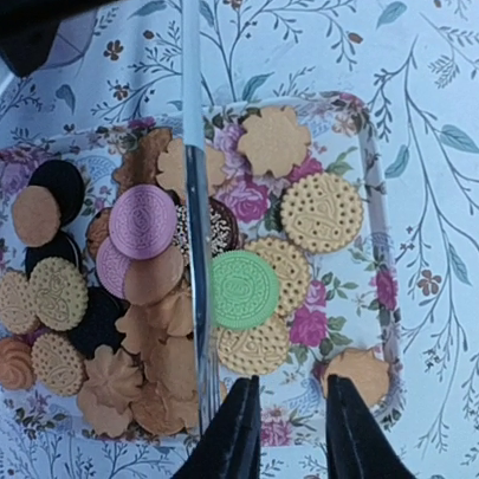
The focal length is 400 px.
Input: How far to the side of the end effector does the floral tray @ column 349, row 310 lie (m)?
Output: Roughly 0.03 m right.
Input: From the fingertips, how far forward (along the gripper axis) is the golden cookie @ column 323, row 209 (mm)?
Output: About 141 mm along the axis.
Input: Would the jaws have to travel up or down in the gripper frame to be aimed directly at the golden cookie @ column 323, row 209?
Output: Shift down.
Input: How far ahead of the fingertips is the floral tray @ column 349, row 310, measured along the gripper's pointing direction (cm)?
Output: Close to 12 cm.
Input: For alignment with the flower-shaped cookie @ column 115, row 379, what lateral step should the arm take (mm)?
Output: About 108 mm left.
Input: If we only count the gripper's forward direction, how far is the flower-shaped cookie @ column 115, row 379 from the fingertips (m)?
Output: That'd be 0.08 m.
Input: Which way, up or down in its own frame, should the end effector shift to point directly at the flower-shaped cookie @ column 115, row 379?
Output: Go down.
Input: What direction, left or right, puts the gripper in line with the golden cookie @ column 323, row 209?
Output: Should be right.
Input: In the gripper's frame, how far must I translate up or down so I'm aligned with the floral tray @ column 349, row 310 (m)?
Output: The gripper should go 0.08 m down.
